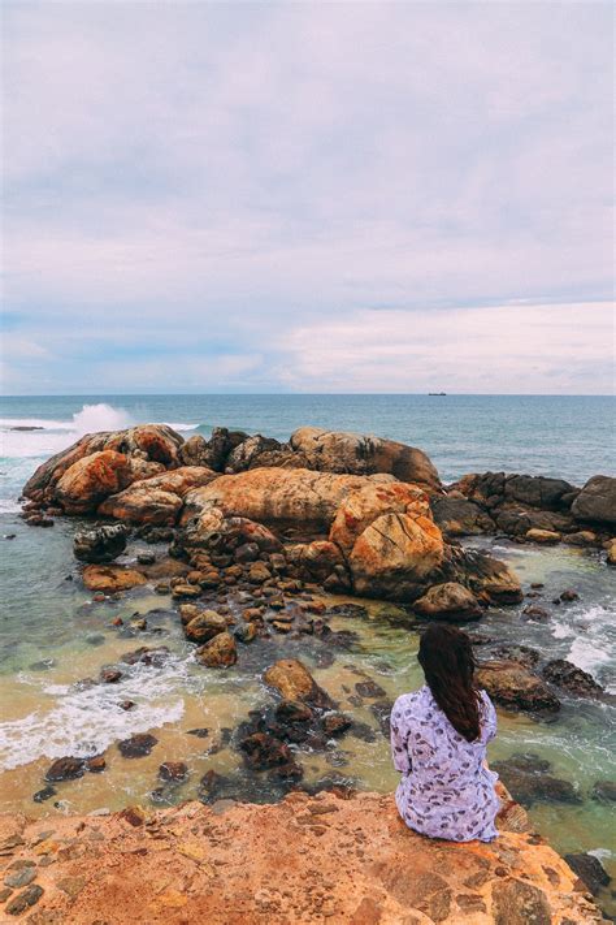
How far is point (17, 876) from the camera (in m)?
5.074
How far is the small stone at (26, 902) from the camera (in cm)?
477.0
